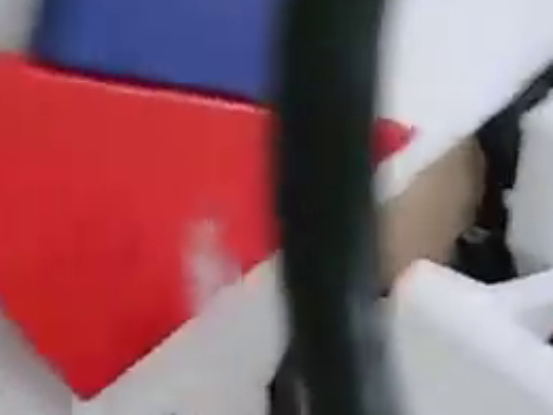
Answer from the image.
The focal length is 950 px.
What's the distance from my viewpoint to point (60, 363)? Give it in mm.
135 mm or so.

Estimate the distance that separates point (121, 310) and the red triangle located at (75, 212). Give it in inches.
roughly 0.7 in

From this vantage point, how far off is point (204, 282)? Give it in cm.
14.5 cm from the camera.

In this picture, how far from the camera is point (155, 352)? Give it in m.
Roughly 0.152 m from the viewpoint.

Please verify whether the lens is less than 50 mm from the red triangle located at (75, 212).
No.

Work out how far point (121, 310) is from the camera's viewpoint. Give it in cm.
13.8 cm.

